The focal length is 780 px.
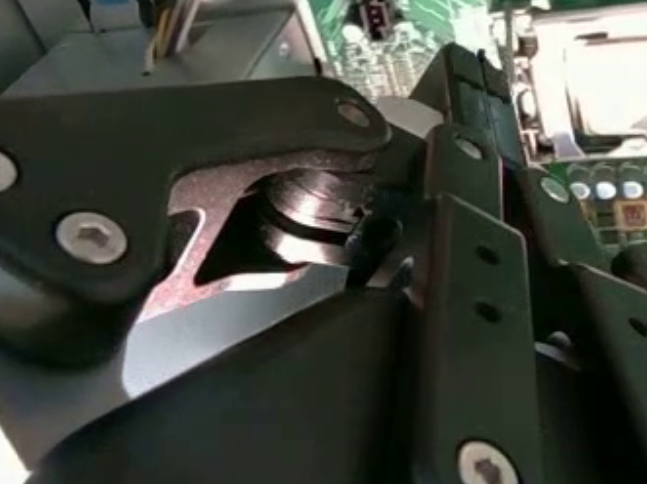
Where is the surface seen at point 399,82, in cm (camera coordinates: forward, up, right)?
(22.1, 4.6, 2.2)

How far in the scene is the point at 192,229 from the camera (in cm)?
10.0

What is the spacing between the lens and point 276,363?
76mm

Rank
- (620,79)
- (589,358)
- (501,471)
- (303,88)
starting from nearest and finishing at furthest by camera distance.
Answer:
(501,471) < (589,358) < (303,88) < (620,79)

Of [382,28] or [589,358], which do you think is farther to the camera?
[382,28]

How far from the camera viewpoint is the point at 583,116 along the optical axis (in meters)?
0.201

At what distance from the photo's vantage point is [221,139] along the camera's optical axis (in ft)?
0.318

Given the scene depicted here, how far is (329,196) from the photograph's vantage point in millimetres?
114

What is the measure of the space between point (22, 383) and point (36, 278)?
0.011 meters

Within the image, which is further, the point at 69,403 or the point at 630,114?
the point at 630,114

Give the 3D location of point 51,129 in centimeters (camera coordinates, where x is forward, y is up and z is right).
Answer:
(8.6, 1.2, -2.9)

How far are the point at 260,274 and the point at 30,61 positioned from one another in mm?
196

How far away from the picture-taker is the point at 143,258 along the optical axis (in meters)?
0.078

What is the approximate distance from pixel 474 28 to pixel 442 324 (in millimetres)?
140

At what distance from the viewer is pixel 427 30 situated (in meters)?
0.205

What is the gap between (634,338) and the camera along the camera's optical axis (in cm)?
8.9

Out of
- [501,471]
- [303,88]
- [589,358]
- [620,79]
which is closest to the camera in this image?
[501,471]

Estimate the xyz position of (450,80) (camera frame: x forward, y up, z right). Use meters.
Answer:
(0.144, 0.031, 0.024)

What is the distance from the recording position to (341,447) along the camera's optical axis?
0.071 metres

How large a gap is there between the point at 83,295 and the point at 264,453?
2.1cm

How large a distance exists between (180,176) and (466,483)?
0.153 ft

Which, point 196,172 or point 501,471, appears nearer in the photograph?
point 501,471
